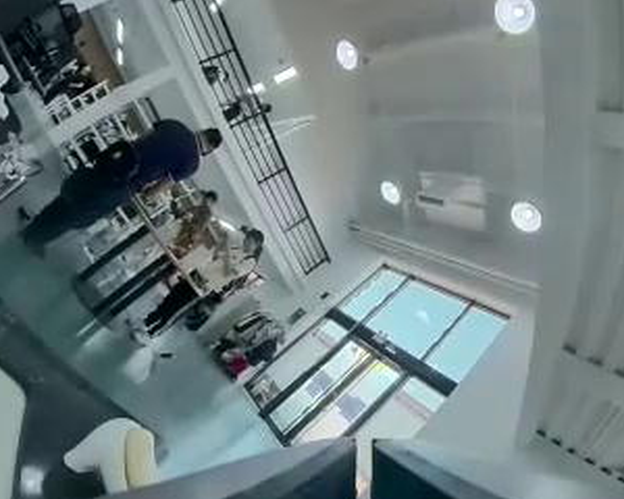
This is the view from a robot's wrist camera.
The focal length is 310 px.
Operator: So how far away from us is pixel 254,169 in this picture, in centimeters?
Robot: Looking through the camera, pixel 254,169 is about 668.6 centimeters away.
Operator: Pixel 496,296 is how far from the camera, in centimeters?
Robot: Measured from the camera, pixel 496,296 is 535.9 centimeters away.
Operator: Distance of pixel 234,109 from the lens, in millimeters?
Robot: Along the camera's viewing axis, pixel 234,109 is 6253 millimeters out.
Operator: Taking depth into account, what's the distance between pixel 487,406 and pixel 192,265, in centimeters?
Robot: Pixel 487,406 and pixel 192,265 sit about 441.5 centimeters from each other.
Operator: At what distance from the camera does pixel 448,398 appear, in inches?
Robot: The camera is separated from pixel 448,398 by 166.4 inches.
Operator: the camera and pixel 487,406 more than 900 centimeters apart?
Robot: no
